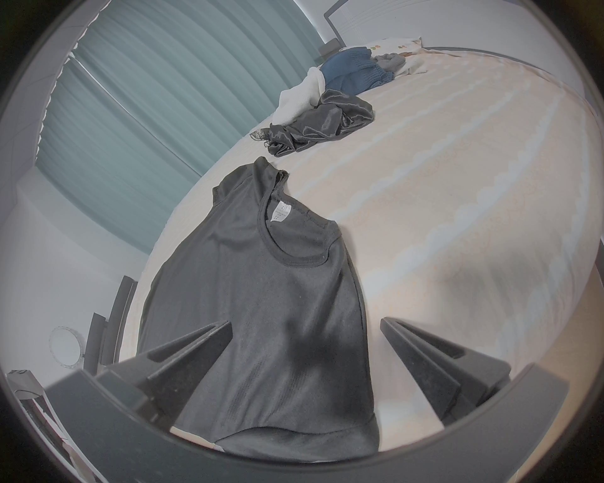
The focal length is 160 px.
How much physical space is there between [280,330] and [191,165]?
1.857 meters

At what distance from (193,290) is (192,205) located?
60.4cm

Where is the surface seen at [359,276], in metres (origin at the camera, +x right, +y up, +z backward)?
(0.042, -0.026, -0.113)

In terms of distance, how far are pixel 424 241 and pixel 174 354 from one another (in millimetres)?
154

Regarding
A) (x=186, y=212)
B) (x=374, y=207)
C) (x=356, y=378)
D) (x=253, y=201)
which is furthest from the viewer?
(x=186, y=212)

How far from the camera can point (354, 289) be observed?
4.23 inches

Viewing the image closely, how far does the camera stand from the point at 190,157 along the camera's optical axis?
1.302 meters

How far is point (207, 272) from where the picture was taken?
0.768ft

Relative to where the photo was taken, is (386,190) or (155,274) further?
(155,274)

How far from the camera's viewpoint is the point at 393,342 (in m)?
0.071

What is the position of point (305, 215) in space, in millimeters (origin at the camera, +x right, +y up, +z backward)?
(4, 28, -173)

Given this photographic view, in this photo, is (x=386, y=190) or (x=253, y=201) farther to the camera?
(x=253, y=201)

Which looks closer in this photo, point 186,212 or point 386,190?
point 386,190

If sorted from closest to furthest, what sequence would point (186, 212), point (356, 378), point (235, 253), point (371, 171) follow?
point (356, 378) < point (371, 171) < point (235, 253) < point (186, 212)

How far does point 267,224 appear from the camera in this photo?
8.02 inches

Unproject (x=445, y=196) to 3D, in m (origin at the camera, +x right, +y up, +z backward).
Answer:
(0.115, 0.036, -0.101)

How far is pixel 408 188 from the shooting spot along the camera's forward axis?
0.126m

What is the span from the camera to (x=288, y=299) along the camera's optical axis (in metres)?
0.128

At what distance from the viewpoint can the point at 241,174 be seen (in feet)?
1.276

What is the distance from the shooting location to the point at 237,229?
245 millimetres

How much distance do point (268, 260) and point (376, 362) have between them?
13.1 cm

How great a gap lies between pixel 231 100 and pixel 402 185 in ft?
5.402

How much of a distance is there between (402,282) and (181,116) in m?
1.856
